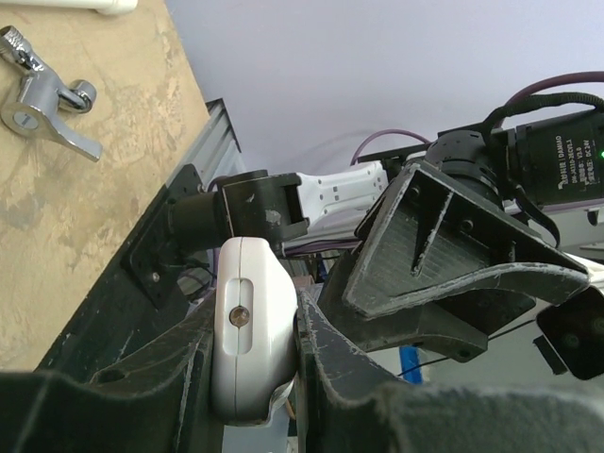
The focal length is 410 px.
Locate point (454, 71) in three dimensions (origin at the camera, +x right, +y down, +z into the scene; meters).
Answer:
(0.235, -0.240, 0.635)

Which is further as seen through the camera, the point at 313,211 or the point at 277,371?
the point at 313,211

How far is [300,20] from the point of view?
0.598 meters

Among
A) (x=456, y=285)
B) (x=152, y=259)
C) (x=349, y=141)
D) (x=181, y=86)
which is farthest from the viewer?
(x=349, y=141)

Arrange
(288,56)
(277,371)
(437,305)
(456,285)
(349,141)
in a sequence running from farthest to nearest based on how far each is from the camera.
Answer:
(349,141) → (288,56) → (437,305) → (456,285) → (277,371)

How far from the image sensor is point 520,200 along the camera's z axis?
0.267 m

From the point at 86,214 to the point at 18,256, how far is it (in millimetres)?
76

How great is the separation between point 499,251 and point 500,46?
535 mm

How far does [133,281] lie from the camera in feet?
1.220

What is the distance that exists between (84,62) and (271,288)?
0.350 metres

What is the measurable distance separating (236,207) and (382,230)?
0.237 meters

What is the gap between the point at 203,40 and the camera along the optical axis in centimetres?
61.7

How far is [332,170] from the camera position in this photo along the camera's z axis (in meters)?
0.750

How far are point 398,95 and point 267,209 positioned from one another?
38.3cm

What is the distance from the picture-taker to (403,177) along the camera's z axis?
19.7 cm

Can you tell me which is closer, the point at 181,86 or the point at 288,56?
the point at 181,86

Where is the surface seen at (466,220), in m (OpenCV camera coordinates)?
(0.080, -0.003, 0.201)

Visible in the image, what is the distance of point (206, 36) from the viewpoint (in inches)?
24.18

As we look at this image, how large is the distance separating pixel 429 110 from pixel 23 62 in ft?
1.891

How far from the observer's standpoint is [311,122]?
69.4cm

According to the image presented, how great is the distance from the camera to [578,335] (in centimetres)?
23.3

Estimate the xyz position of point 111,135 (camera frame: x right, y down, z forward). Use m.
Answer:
(-0.181, -0.086, 0.377)
